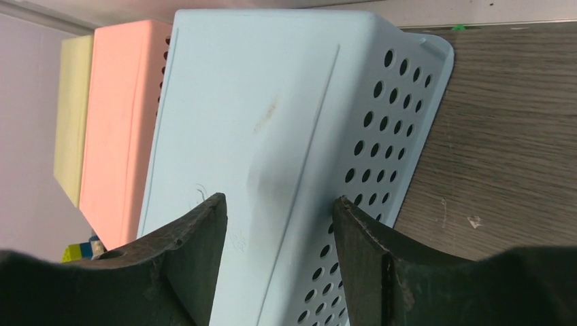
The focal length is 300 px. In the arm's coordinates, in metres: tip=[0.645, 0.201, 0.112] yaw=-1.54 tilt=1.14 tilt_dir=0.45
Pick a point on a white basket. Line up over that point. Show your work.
White basket: at (285, 78)
Where the gripper would land: (279, 202)
Error right in the image ≈ 0.009 m
Error up in the image ≈ 0.061 m
Image right, in the arm's axes = (cos(yaw), sin(yaw)) = (cos(-1.54), sin(-1.54)) = (0.031, -1.000)
Image up, in the arm's axes = (-sin(yaw), cos(yaw)) = (1.000, 0.031)
Move = error right × image right + error up × image up = 0.009 × (0.031, -1.000) + 0.061 × (1.000, 0.031) = (0.061, -0.007) m
New position = tip + move = (0.645, 0.201) + (0.061, -0.007) = (0.706, 0.194) m
Length of the move = √(0.061² + (-0.007)²) = 0.061 m
Lined up before moving (within 0.02 m)? 0.061 ≥ 0.02, so no
